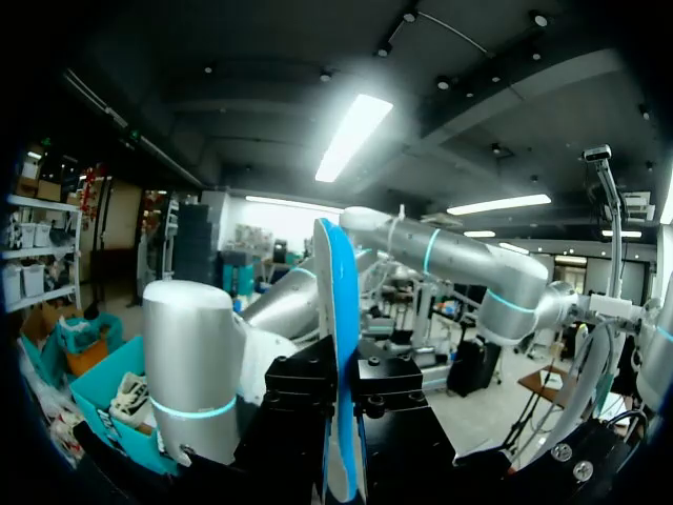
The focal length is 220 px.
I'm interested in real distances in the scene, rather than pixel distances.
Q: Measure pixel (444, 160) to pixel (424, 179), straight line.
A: 0.85 meters
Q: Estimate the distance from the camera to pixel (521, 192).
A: 2.82 meters
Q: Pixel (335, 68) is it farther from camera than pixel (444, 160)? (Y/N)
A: N
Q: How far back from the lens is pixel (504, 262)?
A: 0.34 meters
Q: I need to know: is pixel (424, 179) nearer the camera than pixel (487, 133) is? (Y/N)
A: N
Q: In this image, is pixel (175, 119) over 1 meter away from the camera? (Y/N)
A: Y
